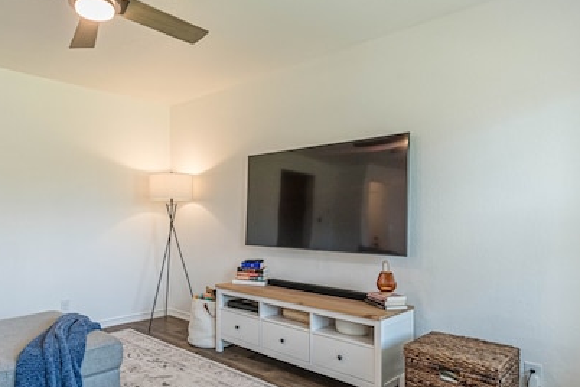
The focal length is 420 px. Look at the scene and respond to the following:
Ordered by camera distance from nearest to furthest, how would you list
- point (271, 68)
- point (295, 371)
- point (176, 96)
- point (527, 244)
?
point (527, 244) → point (295, 371) → point (271, 68) → point (176, 96)

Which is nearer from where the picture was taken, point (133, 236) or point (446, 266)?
point (446, 266)

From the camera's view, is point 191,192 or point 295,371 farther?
point 191,192

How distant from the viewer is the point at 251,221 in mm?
3835

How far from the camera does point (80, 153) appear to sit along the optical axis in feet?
13.0

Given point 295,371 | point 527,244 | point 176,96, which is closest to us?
point 527,244

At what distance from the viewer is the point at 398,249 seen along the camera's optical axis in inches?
115

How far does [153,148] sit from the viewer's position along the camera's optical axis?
4628 millimetres

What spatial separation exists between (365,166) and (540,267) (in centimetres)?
118

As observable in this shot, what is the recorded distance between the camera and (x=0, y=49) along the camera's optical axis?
304 centimetres

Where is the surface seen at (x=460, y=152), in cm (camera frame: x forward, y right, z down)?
(285, 104, -25)

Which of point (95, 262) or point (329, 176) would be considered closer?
point (329, 176)

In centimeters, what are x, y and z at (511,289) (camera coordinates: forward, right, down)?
(263, 125, 57)

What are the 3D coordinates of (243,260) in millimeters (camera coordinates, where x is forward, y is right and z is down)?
(3999, -470, 654)

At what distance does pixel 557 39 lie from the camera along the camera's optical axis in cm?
260

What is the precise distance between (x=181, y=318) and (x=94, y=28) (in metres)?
3.20

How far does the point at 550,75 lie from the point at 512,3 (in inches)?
19.5

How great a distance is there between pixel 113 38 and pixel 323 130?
175 centimetres

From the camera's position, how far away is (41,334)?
84.2 inches

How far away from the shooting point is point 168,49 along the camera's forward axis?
10.5ft

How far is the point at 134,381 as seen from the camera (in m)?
2.68

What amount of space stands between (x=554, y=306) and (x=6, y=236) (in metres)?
4.06

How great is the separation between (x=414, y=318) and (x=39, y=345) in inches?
91.9
